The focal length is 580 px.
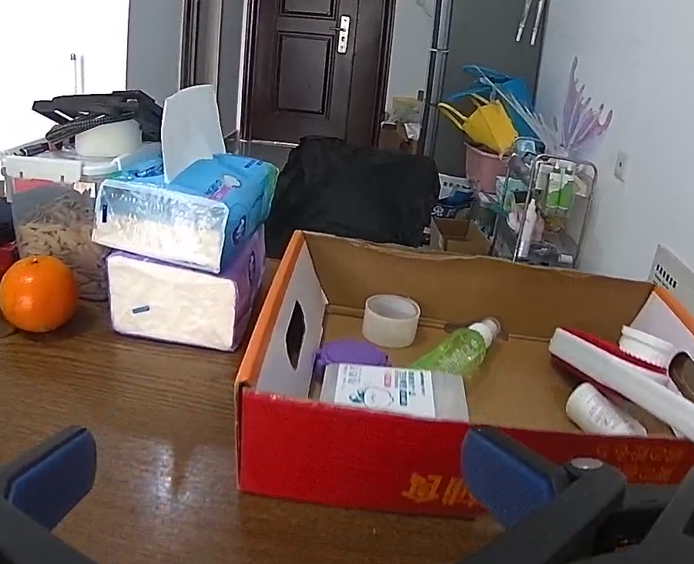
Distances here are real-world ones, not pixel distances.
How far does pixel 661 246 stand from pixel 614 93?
0.688 metres

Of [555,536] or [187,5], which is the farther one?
[187,5]

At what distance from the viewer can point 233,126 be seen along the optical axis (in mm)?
4545

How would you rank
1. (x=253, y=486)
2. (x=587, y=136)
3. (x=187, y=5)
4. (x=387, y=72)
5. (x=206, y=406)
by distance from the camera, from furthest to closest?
(x=387, y=72) > (x=187, y=5) > (x=587, y=136) > (x=206, y=406) > (x=253, y=486)

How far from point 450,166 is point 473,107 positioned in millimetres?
360

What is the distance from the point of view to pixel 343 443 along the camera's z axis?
0.268 meters

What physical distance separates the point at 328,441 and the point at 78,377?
0.197 metres

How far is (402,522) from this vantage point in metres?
0.287

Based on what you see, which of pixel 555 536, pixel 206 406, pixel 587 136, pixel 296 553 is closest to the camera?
pixel 555 536

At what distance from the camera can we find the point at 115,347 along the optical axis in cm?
40.2

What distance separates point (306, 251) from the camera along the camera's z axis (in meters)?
0.461

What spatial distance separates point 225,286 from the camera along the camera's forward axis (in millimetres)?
397

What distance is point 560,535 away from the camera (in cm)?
7.5

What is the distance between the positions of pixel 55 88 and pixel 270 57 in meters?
2.337

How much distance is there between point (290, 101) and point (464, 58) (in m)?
2.130

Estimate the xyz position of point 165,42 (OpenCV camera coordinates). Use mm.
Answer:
(-974, -1335, 2887)

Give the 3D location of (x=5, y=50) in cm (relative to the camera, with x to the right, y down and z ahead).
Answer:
(-167.6, -118.3, 235.1)

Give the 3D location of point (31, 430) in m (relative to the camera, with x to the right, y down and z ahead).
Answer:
(-0.189, 0.091, 0.304)

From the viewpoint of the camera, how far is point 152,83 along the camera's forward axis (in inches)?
110.20

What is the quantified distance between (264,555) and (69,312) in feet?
0.833

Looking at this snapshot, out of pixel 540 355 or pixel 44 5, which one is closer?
pixel 540 355

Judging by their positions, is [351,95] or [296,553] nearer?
[296,553]

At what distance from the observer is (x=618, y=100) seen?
1784mm
